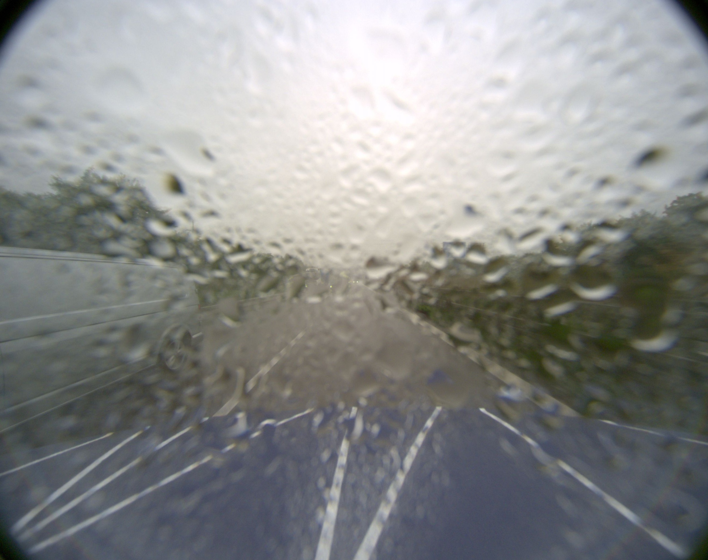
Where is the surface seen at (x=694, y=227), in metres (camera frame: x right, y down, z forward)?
(30.47, -4.98, 22.32)

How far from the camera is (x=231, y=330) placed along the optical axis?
6524mm

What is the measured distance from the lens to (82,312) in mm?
2842

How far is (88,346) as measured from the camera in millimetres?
2803

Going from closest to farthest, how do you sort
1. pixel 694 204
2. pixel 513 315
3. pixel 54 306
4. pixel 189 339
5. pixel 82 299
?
1. pixel 54 306
2. pixel 82 299
3. pixel 189 339
4. pixel 513 315
5. pixel 694 204

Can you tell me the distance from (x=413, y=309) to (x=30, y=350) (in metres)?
11.1

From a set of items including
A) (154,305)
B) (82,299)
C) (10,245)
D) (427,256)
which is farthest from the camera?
(427,256)

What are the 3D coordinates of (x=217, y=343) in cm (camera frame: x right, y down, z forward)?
(-325, 142, 584)

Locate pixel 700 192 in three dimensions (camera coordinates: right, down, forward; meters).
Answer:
(31.57, -8.25, 22.75)

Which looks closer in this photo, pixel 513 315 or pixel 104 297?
pixel 104 297

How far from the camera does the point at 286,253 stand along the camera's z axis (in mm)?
78705

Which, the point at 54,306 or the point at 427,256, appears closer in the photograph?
the point at 54,306

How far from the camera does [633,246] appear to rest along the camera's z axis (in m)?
24.7

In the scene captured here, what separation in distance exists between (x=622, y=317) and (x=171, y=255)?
113 ft

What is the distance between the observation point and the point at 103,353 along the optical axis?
2.96 metres

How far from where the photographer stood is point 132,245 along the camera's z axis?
70.8 feet

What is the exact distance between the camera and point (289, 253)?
3101 inches

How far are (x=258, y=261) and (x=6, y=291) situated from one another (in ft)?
173

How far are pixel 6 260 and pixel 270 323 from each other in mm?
18339

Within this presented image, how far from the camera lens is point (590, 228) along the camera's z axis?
115 ft

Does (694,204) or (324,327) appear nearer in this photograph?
(324,327)

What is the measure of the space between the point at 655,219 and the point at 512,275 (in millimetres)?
18978

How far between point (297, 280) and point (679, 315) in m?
72.8
